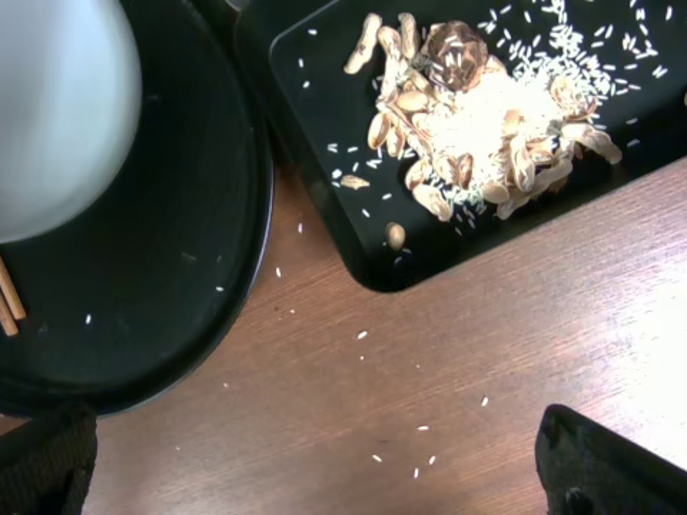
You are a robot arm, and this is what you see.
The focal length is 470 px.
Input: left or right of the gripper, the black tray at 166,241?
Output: Left
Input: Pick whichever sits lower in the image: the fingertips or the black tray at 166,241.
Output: The fingertips
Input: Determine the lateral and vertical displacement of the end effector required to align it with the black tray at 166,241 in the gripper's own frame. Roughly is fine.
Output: Left by 4 in, then down by 2 in
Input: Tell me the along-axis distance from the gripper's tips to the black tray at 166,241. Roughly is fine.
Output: About 9 in
